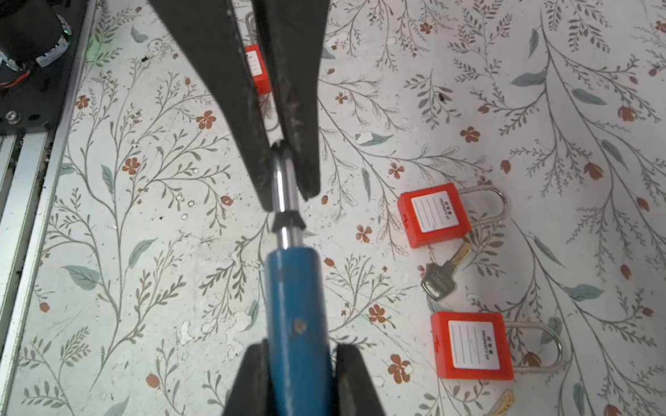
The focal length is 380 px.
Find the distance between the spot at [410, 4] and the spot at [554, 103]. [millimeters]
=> Around 177 millimeters, point to point.
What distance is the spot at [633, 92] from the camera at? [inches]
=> Estimated at 15.0 inches.
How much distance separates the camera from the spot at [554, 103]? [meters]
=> Close to 0.374 meters.
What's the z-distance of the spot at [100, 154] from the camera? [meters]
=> Close to 0.338 meters.
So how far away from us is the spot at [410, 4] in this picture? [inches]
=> Somewhere near 16.2 inches.
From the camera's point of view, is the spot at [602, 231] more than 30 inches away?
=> no
